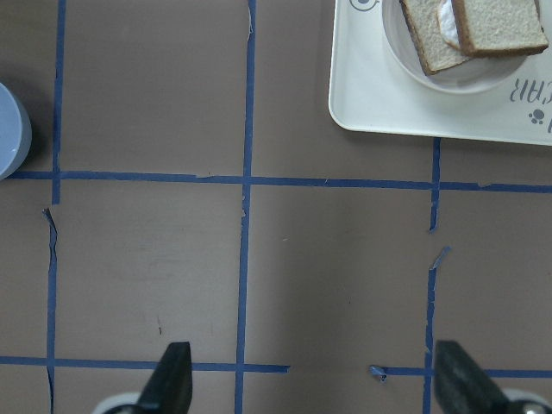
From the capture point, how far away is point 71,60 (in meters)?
0.50

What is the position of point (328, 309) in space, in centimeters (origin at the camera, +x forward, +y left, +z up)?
(50.4, -6.3, -12.7)

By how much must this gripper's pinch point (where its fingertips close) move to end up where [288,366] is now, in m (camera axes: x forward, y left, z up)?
(0.345, 0.000, -0.141)

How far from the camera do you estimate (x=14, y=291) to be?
19.71 inches

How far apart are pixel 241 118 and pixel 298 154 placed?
3.34 inches

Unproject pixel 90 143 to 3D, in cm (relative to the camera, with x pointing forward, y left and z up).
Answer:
(50.2, 23.5, 8.2)

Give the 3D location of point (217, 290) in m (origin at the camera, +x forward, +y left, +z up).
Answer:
(0.504, 0.076, -0.103)

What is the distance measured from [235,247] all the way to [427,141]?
277mm

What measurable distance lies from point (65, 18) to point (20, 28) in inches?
2.33

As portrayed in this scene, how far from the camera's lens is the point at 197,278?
50.4 cm

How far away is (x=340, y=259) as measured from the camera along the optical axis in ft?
1.65

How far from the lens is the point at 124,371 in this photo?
1.654ft

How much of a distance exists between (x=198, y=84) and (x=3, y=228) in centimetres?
30.4

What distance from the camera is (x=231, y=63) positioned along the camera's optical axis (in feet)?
1.65

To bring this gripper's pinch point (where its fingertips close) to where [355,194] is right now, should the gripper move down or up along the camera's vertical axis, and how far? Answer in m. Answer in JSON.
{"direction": "up", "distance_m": 0.075}

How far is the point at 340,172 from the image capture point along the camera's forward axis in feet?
1.65

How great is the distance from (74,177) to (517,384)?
61.6 centimetres

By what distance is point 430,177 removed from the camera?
0.50 meters

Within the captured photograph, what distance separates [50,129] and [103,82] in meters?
0.09

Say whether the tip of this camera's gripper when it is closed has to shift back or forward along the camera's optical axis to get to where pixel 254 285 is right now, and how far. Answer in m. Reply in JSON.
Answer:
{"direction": "forward", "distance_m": 0.344}

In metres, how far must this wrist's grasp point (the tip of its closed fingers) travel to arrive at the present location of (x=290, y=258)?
0.34

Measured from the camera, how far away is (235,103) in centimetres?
50.3
